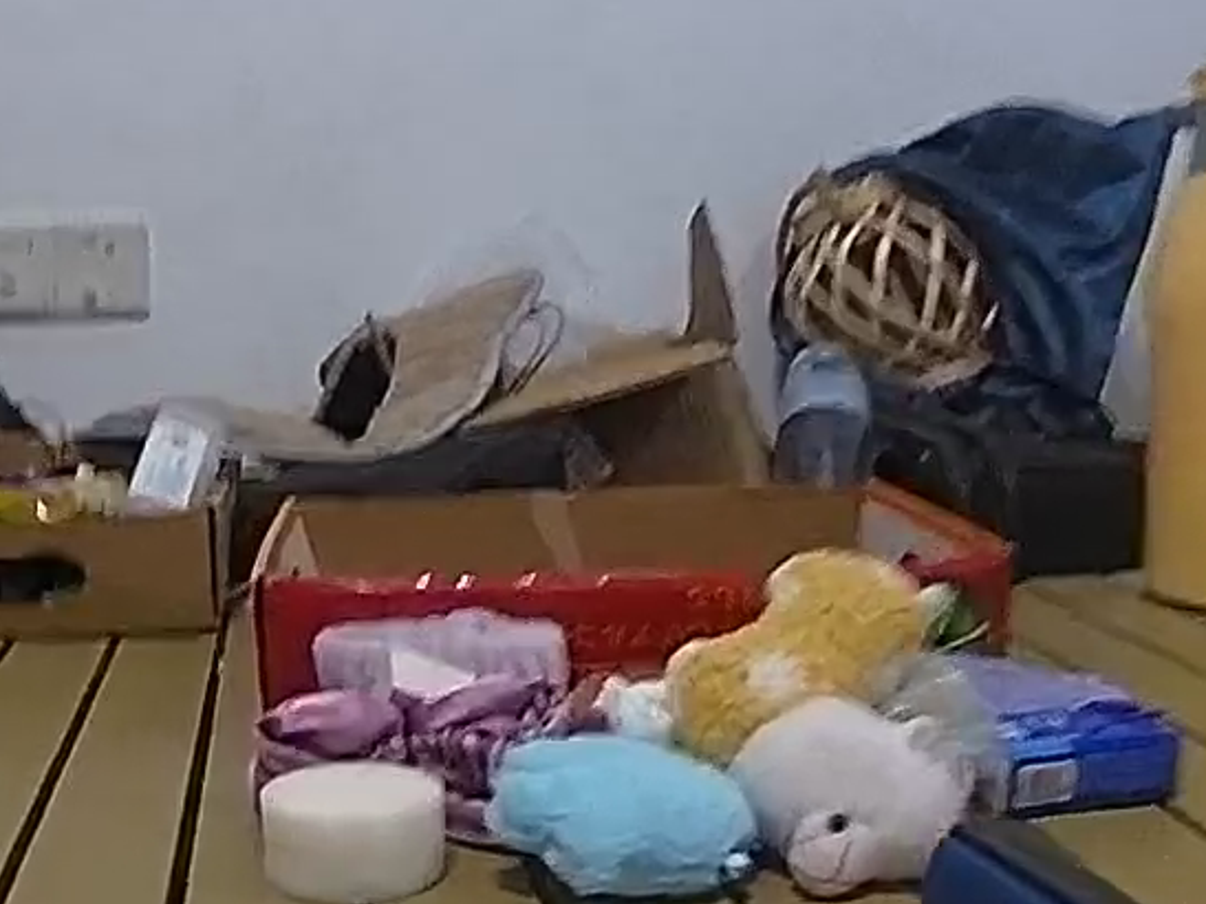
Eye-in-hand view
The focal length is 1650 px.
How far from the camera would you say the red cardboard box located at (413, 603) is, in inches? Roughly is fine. That's 27 inches.
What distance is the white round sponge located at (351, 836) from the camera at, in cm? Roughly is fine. Roughly 51 centimetres.
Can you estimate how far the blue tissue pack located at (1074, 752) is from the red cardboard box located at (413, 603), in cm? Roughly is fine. Roughly 27 centimetres.
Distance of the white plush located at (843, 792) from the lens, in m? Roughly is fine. 0.50 metres or so.
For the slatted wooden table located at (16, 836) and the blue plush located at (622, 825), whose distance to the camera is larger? That's the slatted wooden table.
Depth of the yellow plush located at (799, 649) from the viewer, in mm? It's 541 millimetres away.
